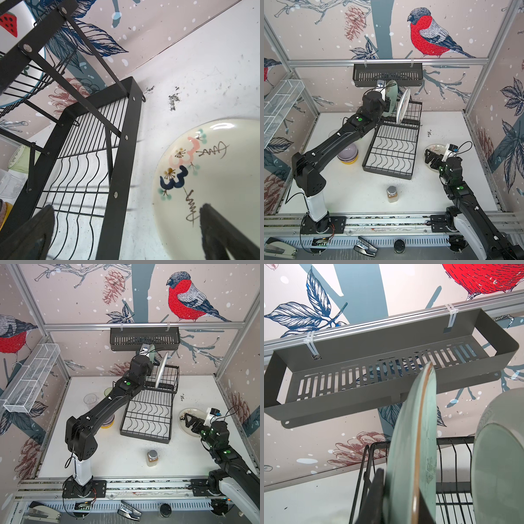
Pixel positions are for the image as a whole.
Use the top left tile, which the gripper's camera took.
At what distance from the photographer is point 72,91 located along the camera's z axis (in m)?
0.196

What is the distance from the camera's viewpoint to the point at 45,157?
409mm

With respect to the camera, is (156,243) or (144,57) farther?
(144,57)

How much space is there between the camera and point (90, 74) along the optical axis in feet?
1.849

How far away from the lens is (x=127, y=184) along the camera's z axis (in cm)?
24.9

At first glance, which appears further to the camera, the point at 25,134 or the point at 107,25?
the point at 25,134

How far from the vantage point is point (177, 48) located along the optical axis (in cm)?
42.7

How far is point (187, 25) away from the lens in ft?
1.475

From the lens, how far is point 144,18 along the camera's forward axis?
440mm

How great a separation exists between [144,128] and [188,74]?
0.522ft

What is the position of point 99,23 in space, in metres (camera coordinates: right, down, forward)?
(-0.097, -0.311, 0.447)

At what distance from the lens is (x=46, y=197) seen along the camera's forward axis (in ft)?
1.230

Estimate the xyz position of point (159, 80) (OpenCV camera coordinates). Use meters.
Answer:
(0.080, -0.124, 0.393)

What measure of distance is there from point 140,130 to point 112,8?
13.93 inches

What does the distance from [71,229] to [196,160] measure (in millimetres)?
271

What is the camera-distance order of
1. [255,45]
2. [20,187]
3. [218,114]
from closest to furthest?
1. [218,114]
2. [255,45]
3. [20,187]

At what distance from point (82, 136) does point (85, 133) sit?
1.1cm
